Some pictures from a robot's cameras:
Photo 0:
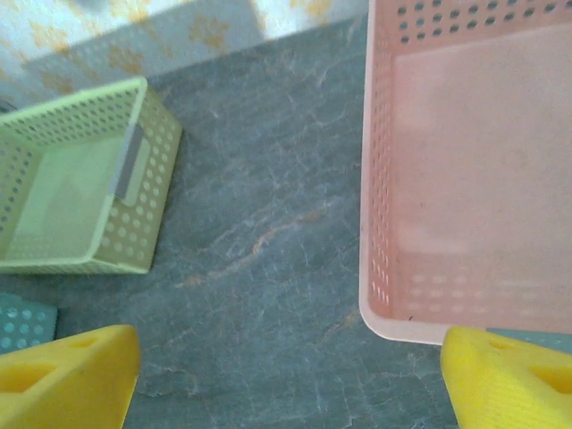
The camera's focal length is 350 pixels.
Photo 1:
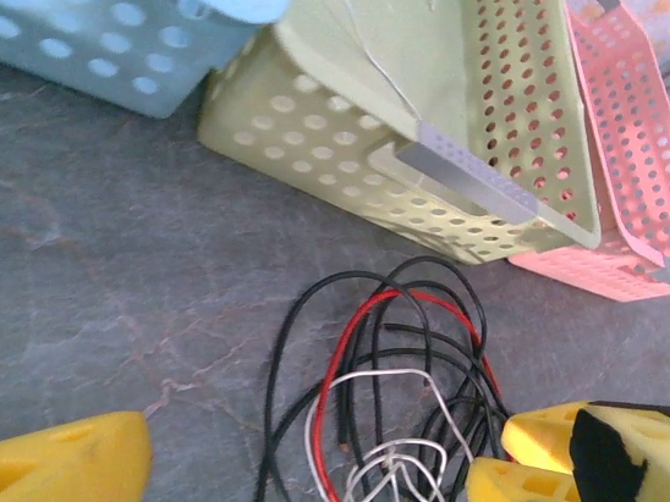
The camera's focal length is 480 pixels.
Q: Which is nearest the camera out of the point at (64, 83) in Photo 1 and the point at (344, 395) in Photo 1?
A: The point at (64, 83) in Photo 1.
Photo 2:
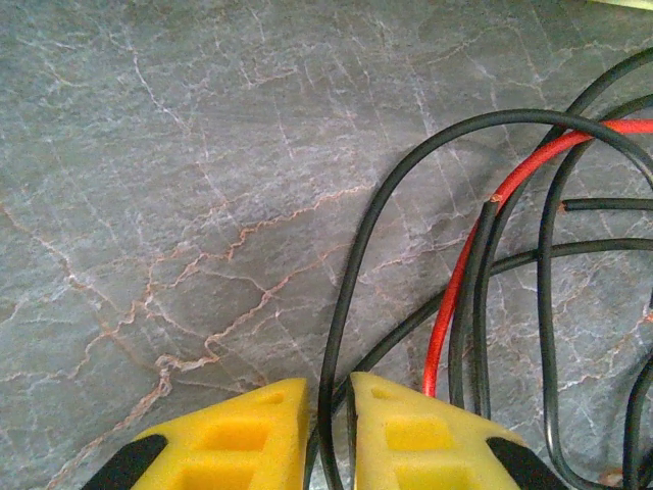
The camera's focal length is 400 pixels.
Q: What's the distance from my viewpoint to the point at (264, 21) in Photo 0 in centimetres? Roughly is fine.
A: 43 cm.
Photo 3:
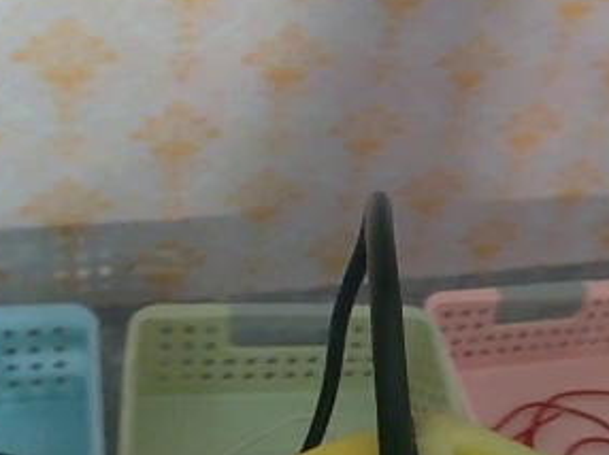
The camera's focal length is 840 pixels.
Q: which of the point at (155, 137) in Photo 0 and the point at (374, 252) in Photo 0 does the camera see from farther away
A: The point at (155, 137) in Photo 0.
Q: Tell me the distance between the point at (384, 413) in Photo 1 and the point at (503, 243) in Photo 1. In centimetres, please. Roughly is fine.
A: 12 cm.
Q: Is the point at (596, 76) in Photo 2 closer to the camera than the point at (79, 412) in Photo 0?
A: No.
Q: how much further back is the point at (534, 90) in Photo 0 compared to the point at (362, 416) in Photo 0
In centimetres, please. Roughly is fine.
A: 4 cm.
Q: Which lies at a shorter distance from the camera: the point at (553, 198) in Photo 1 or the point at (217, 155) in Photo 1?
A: The point at (217, 155) in Photo 1.
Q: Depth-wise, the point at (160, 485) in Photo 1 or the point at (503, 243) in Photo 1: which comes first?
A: The point at (160, 485) in Photo 1.
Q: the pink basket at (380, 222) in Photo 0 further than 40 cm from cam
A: No.
